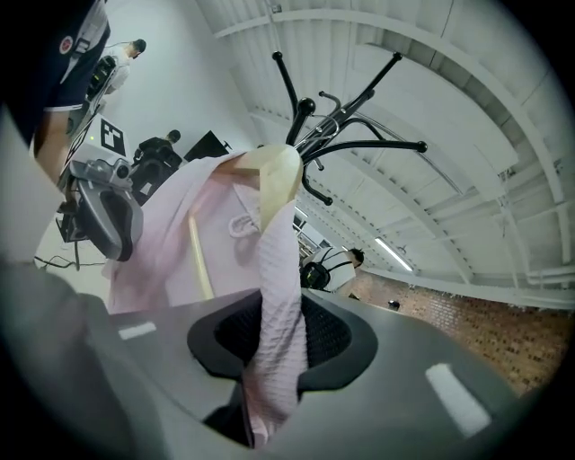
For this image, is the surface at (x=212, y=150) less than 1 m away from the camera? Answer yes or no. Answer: no
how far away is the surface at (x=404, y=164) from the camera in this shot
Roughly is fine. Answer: about 1.3 m
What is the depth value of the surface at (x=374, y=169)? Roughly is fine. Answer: about 1.8 m
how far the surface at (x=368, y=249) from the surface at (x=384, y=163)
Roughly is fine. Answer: about 3.4 m
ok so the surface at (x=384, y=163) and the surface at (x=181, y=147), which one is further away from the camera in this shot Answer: the surface at (x=181, y=147)
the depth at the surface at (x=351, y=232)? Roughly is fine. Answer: about 4.4 m
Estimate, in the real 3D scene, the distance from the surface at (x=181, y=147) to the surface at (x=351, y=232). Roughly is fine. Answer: about 5.2 m
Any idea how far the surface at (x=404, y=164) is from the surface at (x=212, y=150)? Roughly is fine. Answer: about 3.2 m
